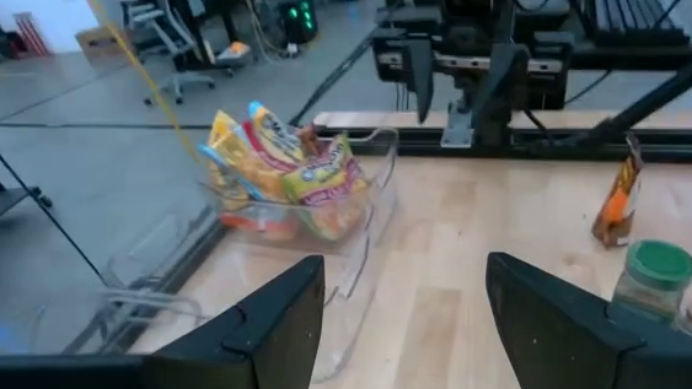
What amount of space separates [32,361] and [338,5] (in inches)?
264.62

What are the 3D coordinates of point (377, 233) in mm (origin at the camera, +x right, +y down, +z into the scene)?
(44, 53, 536)

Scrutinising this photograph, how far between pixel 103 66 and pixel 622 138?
624.9 centimetres

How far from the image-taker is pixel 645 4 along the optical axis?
0.84 metres

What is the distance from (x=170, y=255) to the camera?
0.50m

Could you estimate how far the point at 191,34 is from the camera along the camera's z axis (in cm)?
384.7

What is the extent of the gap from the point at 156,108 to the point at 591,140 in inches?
154.74

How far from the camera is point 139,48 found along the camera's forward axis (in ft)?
12.14

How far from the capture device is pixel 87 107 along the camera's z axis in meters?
4.16

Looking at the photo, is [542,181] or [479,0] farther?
[542,181]

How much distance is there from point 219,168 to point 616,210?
1.551 ft

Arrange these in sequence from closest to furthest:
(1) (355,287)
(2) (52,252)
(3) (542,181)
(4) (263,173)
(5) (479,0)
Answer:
(5) (479,0) → (1) (355,287) → (4) (263,173) → (3) (542,181) → (2) (52,252)

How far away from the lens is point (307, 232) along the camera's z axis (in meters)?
0.53

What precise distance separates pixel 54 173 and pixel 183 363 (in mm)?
3632

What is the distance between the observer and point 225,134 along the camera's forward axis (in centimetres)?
51.7

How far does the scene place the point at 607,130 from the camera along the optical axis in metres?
0.56

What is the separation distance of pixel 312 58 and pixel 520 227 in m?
4.14

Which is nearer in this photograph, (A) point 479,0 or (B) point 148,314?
(A) point 479,0

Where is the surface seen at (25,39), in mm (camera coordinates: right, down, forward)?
(-4576, -2211, 5883)

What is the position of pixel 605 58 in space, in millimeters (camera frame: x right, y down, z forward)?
(530, -279, 782)

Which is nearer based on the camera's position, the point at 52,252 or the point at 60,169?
the point at 52,252

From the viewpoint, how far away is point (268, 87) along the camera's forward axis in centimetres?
378.6

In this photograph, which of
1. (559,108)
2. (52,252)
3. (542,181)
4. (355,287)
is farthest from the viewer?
(52,252)
